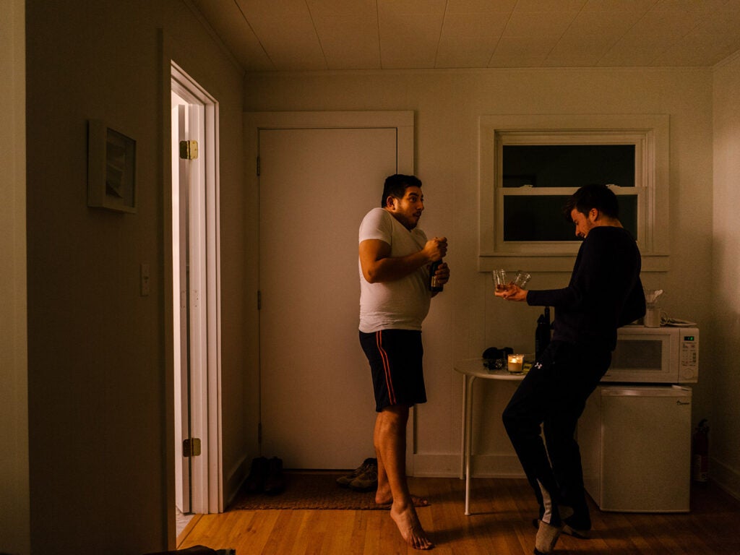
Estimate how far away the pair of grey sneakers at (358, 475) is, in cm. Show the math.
Edges: (336, 479), (377, 479)
True size ≈ 23.6 cm
Size in pixels = 377 − 336 = 41 px
Focal length ≈ 530 px
Depth = focal length × true size ÷ size in pixels = 530 × 23.6 ÷ 41 = 305.1 cm
